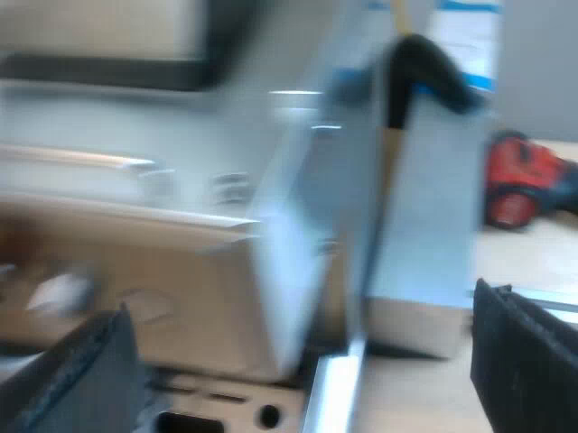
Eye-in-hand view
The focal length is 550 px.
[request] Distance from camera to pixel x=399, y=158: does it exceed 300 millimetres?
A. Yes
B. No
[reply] A.
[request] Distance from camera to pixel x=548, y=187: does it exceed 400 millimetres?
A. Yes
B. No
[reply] A.
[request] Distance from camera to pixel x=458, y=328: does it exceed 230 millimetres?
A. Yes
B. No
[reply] A.
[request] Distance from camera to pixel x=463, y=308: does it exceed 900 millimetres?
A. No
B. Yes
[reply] A.
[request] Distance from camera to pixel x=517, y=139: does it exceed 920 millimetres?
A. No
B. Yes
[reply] A.
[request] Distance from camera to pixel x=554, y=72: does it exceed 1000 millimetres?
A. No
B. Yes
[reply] A.
